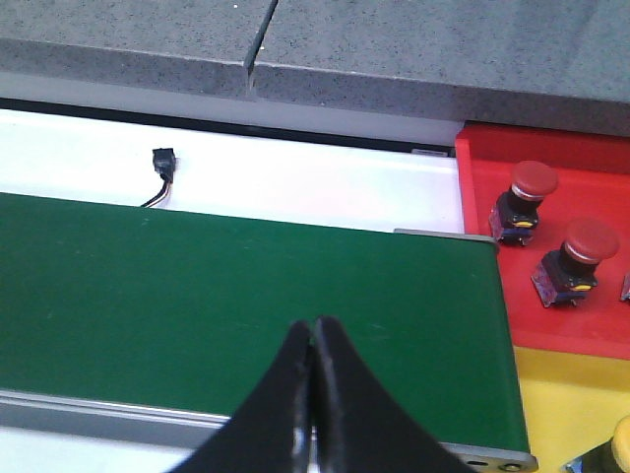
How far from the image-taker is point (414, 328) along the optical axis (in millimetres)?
316

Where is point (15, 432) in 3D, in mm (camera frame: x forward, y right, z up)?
(335, -204, -142)

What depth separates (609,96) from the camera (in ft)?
1.46

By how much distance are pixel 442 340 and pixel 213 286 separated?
0.511 ft

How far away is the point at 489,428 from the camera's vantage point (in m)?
0.28

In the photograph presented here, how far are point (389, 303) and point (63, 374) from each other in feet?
0.68

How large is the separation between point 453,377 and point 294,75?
0.31 m

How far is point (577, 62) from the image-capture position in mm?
481

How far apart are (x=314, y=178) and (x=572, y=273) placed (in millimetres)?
249

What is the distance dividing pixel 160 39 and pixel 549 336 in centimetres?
43.5

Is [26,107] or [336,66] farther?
[26,107]

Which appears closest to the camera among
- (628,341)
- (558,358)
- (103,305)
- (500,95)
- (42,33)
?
(103,305)

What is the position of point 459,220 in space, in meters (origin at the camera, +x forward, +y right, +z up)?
(0.470, 0.143, 0.005)

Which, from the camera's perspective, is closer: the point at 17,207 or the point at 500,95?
the point at 17,207

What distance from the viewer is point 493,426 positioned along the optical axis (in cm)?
27.8

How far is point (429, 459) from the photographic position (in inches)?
2.44

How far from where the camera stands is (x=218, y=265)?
13.50 inches

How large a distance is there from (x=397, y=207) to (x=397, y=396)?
0.23 m

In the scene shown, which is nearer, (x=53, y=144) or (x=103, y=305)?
(x=103, y=305)

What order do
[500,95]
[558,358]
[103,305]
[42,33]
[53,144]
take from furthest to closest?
[53,144]
[42,33]
[500,95]
[558,358]
[103,305]

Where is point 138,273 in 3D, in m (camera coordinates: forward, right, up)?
(0.337, -0.120, -0.033)

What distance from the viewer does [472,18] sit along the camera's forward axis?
1.750 feet

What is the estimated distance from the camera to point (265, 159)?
517mm
